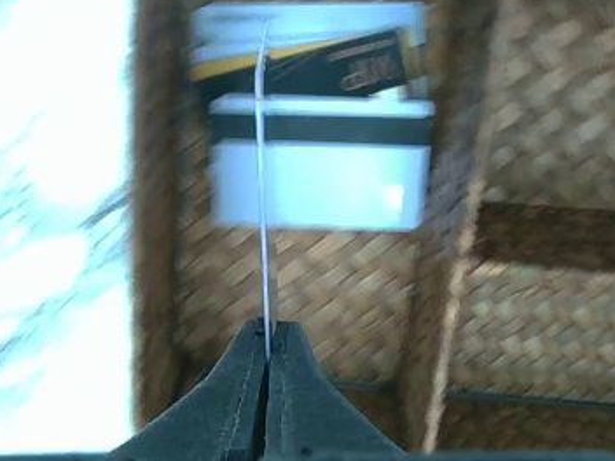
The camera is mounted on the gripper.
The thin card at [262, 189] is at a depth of 28.8 centimetres.
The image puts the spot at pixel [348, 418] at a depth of 8.9 centimetres.
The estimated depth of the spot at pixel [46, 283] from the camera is 31.4 centimetres.
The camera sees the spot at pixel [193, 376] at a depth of 32.7 centimetres.
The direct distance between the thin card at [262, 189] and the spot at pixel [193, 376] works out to 10.2 centimetres.
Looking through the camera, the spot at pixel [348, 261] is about 30.7 centimetres away.
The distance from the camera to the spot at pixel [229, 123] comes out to 28.2 centimetres.
